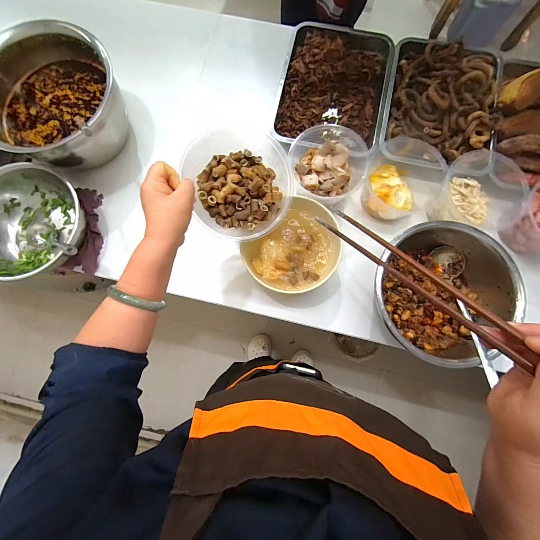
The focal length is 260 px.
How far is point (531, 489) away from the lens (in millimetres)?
231

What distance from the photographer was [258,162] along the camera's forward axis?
1.412 ft

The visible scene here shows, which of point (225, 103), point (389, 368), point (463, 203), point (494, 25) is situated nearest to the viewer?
point (463, 203)

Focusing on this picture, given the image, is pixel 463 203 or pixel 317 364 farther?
pixel 317 364

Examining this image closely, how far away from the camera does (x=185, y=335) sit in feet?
4.483

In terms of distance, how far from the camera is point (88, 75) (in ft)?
2.025

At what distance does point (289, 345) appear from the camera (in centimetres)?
134.7

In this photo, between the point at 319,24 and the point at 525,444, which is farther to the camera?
the point at 319,24

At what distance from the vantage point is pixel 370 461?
0.214 meters

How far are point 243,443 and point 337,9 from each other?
1.205 m

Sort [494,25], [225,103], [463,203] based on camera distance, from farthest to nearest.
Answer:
[494,25] → [225,103] → [463,203]

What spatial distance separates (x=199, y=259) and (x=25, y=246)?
43.9 centimetres

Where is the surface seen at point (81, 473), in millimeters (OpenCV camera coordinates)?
(-144, 156, 198)

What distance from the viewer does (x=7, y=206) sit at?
61.4cm

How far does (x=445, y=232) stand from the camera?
1.805ft

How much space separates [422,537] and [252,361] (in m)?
1.123

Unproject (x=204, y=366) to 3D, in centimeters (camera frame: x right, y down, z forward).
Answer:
(-34.6, 51.1, 137.0)

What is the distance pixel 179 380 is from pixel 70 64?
4.186ft

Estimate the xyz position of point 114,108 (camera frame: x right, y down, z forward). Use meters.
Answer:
(-0.344, -0.357, 0.573)

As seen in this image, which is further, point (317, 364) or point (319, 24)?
point (317, 364)

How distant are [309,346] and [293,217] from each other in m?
0.931

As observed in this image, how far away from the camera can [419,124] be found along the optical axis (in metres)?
0.614

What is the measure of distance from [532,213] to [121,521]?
77.2 cm
